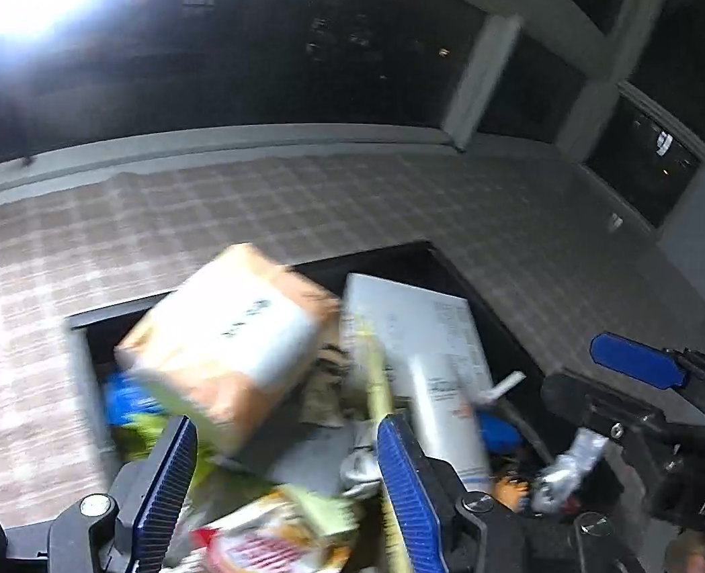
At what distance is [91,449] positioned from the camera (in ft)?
0.709

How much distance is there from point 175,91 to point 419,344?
1.395 feet

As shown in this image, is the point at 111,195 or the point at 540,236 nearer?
the point at 111,195

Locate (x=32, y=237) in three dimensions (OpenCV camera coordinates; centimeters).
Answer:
(-31.2, -5.5, 31.7)

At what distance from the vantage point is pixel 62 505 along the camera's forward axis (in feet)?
0.596

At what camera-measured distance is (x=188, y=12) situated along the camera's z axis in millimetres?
387

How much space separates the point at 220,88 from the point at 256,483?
19.35 inches

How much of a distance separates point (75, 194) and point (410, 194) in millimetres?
456

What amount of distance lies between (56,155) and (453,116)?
2.446 ft

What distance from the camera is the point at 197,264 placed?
367 millimetres

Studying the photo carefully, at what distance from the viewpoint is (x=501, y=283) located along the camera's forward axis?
1.716ft

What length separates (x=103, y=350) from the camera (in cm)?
24.3

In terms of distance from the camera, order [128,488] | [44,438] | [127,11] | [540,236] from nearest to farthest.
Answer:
1. [128,488]
2. [44,438]
3. [127,11]
4. [540,236]

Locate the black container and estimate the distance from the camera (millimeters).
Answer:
(83, 338), 222 millimeters

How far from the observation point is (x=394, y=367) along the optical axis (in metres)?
0.306

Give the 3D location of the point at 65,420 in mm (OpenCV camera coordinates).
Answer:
(-194, 91, 221)

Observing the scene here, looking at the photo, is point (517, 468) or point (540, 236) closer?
point (517, 468)

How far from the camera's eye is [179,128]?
0.495 m

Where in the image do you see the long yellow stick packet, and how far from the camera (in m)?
[380,397], 0.259 m
